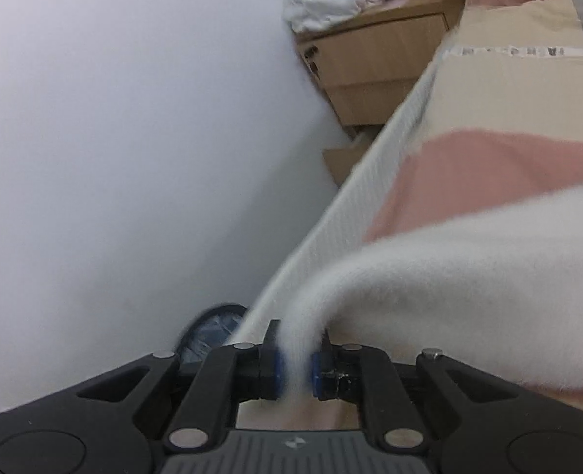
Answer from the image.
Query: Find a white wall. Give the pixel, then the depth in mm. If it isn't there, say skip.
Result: (x=78, y=109), 571mm
